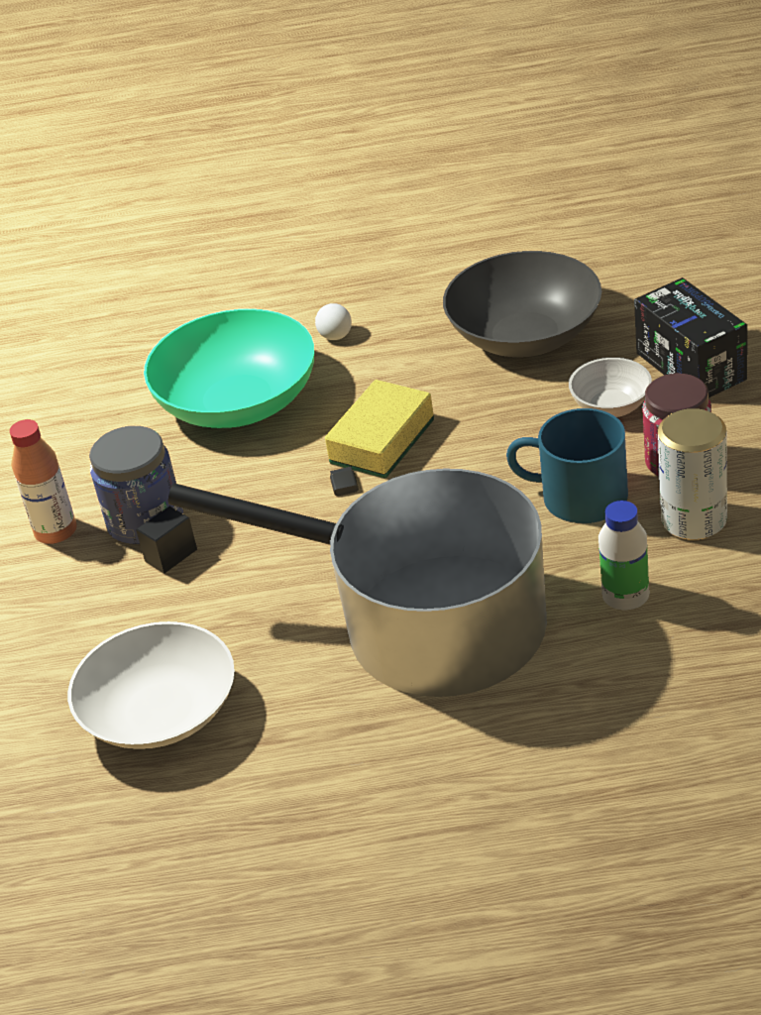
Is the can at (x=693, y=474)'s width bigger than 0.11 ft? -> Yes.
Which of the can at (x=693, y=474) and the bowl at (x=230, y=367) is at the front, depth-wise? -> can
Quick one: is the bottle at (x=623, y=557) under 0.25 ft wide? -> Yes.
